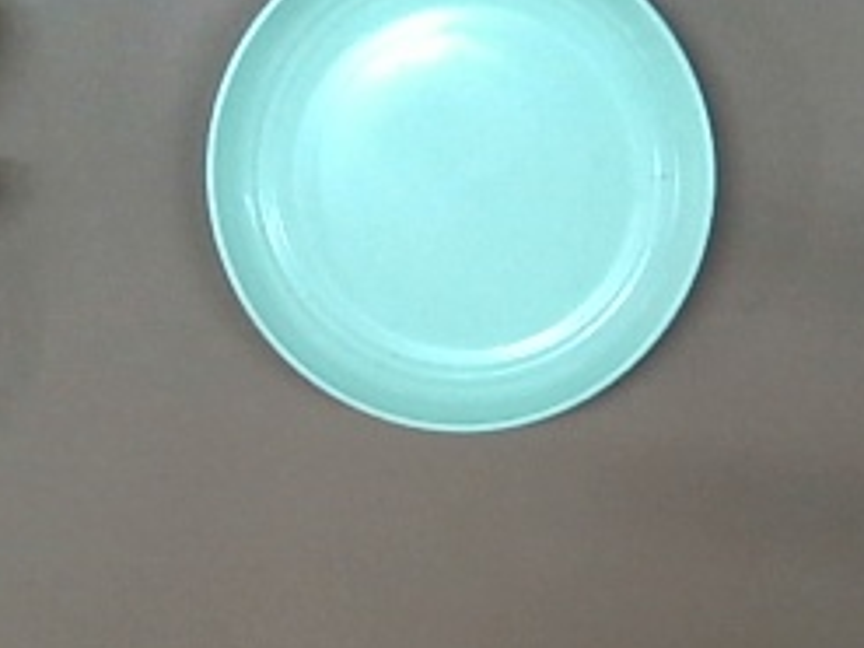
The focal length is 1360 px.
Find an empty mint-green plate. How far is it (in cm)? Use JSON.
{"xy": [459, 173], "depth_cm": 54.7}
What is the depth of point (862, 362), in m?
0.563
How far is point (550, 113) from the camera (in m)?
0.538
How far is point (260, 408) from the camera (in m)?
0.586
